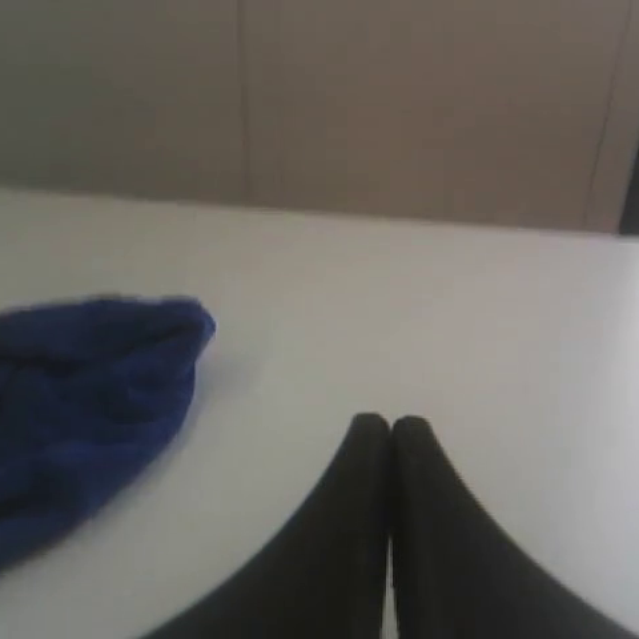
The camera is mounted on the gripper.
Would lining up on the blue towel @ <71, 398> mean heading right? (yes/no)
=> No.
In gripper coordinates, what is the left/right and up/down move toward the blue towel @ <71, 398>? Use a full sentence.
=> The sideways and vertical offset from the gripper's axis to the blue towel @ <71, 398> is 7.3 inches to the left and 4.9 inches down.
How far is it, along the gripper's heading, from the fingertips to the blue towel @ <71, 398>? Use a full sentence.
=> The approach depth from the fingertips to the blue towel @ <71, 398> is about 9.7 inches.
